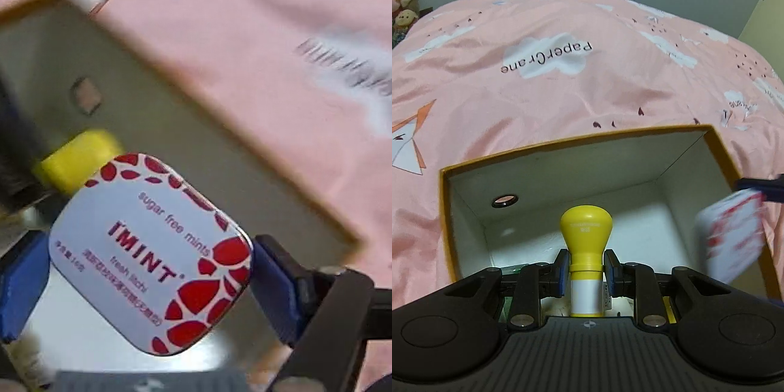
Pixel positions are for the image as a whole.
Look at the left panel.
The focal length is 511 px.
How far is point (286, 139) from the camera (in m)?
0.44
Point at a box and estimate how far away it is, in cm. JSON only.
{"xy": [201, 115], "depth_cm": 26.3}
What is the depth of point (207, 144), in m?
0.27
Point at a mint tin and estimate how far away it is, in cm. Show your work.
Pixel: (153, 251)
Opposite edges: (80, 188), (222, 319)
Size in pixels = √((222 - 80)² + (319 - 188)²) = 193 px
Physical size ≈ 5.2 cm
Distance = focal length · physical size / size in pixels = 511 · 5.2 / 193 = 13.8 cm
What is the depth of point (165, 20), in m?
0.48
